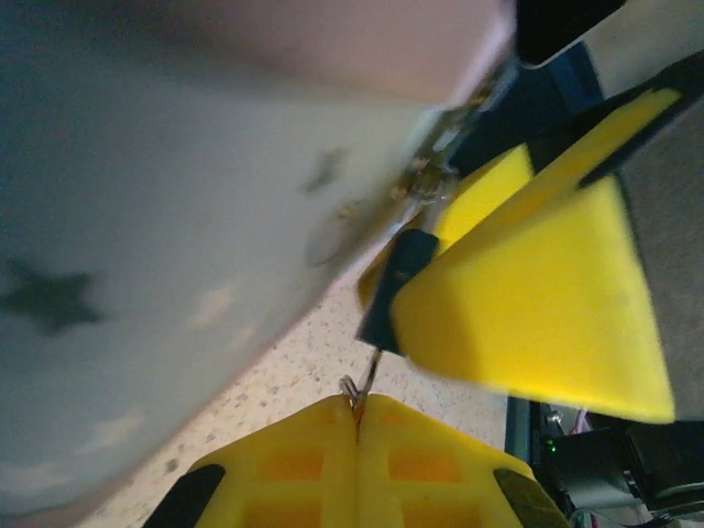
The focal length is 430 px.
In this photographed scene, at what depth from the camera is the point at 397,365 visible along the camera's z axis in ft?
0.829

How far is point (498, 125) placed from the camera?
0.613 meters

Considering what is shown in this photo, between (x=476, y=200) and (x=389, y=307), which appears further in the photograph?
(x=476, y=200)

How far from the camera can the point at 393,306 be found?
2.99 inches

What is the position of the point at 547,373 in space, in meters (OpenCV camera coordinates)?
(0.030, 0.017, 0.066)

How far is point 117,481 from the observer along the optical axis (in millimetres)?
109

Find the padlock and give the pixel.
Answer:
(429, 182)

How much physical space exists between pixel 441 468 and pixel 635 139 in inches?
2.39

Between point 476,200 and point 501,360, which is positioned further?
point 476,200

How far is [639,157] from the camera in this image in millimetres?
61

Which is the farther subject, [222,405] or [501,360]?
[222,405]

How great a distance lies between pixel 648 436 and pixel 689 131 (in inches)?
14.79

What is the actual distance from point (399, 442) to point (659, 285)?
0.046 m

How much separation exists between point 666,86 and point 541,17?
53 millimetres

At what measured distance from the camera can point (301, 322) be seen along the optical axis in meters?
0.196

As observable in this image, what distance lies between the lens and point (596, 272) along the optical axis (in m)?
0.061

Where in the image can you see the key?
(371, 371)

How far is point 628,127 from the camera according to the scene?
0.236 ft

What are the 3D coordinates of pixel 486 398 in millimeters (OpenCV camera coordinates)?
(112, 112, 354)
